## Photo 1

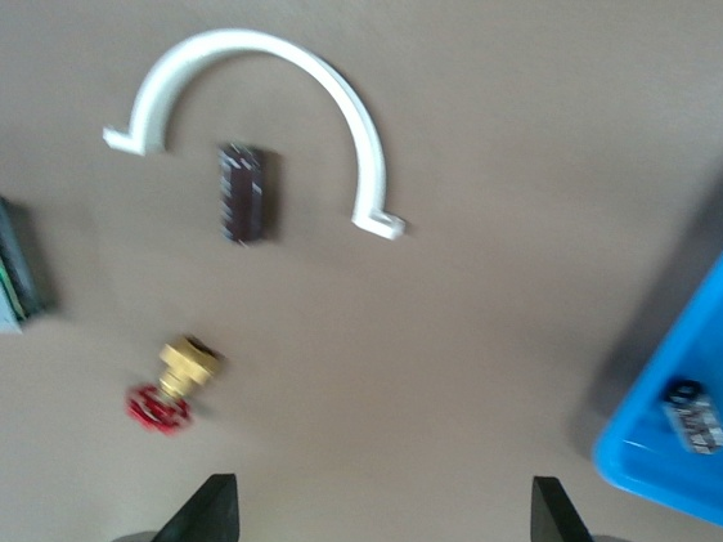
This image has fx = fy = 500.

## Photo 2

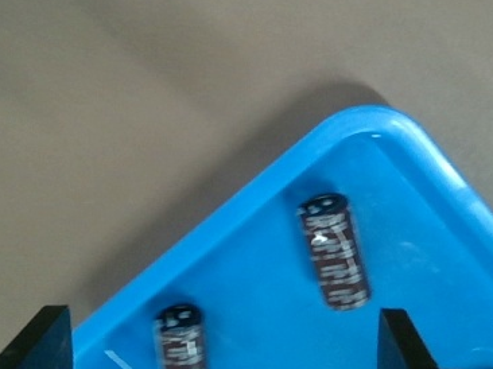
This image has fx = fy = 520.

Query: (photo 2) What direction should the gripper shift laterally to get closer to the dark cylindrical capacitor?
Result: right
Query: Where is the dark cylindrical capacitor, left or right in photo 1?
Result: left
